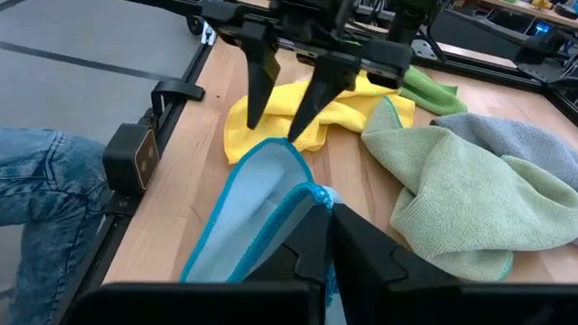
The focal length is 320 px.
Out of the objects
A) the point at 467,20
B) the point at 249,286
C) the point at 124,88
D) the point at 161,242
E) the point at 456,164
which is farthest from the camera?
the point at 467,20

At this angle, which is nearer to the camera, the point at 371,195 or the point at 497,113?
the point at 371,195

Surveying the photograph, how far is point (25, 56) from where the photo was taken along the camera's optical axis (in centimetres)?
170.0

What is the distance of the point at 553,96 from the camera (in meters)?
0.671

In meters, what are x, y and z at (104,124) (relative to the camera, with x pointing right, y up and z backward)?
(-0.844, 0.176, -1.463)

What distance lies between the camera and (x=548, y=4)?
80.47 inches

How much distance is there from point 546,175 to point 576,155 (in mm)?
113

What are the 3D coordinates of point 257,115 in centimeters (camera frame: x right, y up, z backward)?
(-2.8, 4.2, -28.4)

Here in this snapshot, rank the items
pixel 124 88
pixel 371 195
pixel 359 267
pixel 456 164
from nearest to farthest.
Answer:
pixel 359 267, pixel 456 164, pixel 371 195, pixel 124 88

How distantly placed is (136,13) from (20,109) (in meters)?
1.278

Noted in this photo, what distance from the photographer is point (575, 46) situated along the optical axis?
2.908 meters

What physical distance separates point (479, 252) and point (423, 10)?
480 millimetres

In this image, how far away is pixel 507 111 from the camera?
590 mm

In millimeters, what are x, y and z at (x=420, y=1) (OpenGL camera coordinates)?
(243, 296, -571)

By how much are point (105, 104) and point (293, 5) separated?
1.606 m

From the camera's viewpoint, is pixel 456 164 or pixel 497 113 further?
pixel 497 113

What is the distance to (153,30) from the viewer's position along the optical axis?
221.8 centimetres

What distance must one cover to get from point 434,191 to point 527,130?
0.874 ft

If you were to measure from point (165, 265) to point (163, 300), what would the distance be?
0.240 m

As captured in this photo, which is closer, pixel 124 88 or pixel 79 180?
pixel 79 180

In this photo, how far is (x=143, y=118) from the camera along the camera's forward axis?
0.310m

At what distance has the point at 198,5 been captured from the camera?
58.9 cm

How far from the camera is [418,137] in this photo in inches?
14.64
